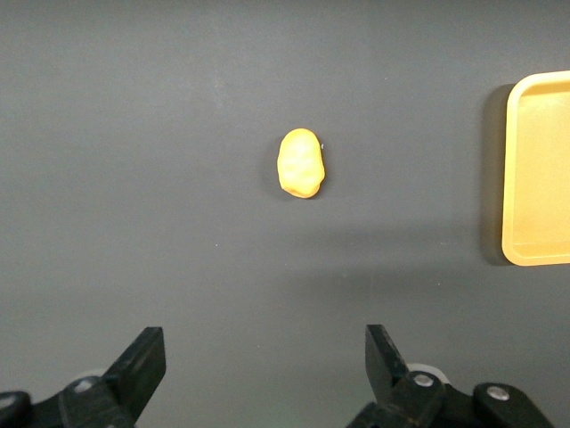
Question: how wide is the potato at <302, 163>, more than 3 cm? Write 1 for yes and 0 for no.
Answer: 1

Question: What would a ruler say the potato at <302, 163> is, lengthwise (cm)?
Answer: 9.4

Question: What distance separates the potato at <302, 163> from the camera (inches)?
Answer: 18.1

